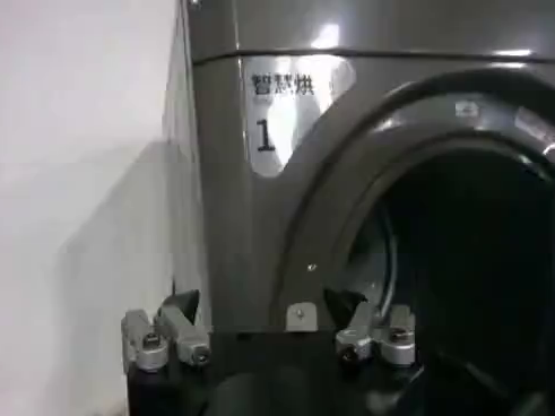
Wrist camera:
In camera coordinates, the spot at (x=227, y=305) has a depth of 38.6 centimetres.
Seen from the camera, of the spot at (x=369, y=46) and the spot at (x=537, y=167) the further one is the spot at (x=537, y=167).
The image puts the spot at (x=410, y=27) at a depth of 44.6 centimetres.
